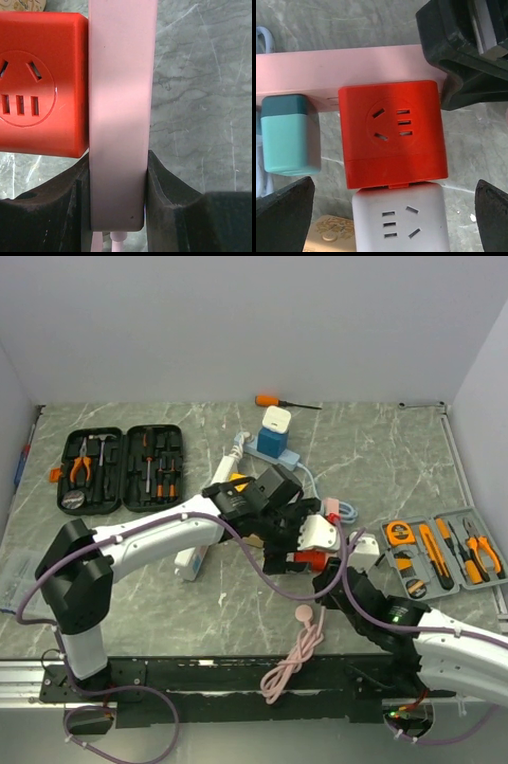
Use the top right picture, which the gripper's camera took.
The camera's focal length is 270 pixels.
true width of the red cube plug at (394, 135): 2.3 inches
